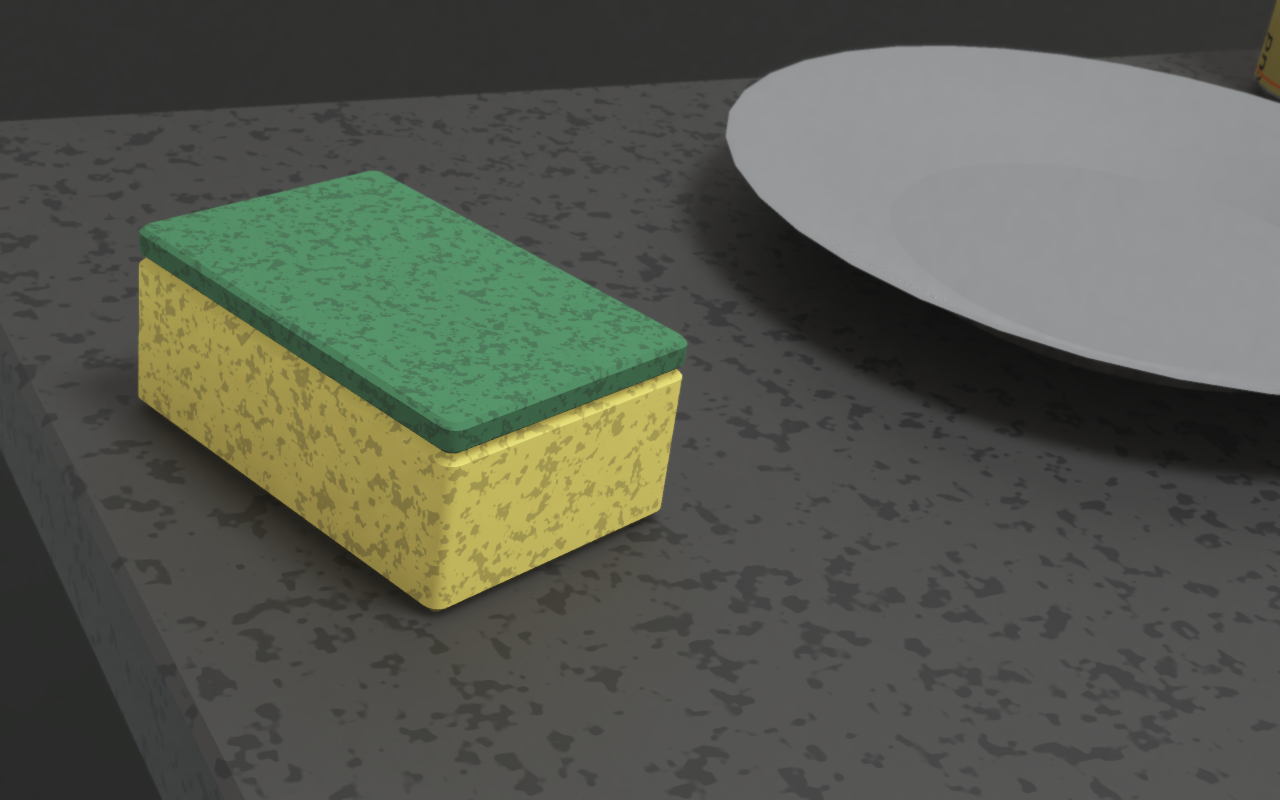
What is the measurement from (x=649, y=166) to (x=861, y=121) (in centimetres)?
6.6

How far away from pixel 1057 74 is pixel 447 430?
33.9 centimetres

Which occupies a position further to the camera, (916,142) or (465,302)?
(916,142)

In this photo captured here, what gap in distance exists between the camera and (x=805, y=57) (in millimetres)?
973

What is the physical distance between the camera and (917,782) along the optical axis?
1.001ft

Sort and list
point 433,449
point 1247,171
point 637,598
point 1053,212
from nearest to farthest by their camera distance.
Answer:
point 433,449 → point 637,598 → point 1053,212 → point 1247,171

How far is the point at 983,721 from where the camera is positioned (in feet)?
1.056

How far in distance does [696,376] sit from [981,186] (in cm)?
15.5

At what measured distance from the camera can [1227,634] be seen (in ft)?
1.168

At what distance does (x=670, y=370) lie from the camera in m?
0.346

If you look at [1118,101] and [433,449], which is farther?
[1118,101]

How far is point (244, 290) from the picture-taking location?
34.0 centimetres

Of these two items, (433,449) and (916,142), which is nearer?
(433,449)

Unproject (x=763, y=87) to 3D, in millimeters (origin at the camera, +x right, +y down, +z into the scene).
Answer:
(35, -88, 527)

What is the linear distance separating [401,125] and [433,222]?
0.158 m

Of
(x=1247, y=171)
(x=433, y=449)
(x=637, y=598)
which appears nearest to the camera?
(x=433, y=449)

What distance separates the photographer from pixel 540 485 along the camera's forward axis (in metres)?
0.331

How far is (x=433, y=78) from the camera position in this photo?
0.872 metres

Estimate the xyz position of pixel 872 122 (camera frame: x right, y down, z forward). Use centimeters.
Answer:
(6.8, -8.1, 54.6)

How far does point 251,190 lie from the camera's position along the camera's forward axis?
47.5 cm

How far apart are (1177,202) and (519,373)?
28.8 centimetres

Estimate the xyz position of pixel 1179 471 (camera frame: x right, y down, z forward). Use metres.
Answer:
(0.118, 0.016, 0.411)

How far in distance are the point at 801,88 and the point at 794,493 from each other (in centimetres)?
19.3
